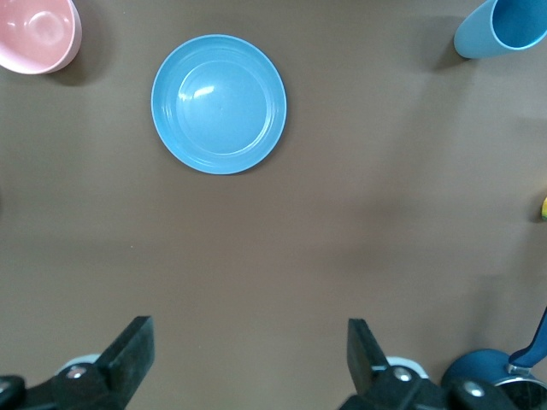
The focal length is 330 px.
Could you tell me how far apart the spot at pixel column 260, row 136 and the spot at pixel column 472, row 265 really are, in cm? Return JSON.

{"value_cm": 43.0}

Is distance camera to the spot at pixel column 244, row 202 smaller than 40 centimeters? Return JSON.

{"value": false}

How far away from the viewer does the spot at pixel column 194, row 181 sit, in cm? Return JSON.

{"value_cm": 53.4}

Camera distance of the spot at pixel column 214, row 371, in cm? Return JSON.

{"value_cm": 61.3}

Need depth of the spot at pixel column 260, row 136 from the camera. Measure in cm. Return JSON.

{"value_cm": 51.1}

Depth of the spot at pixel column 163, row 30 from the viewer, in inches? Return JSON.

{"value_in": 19.1}

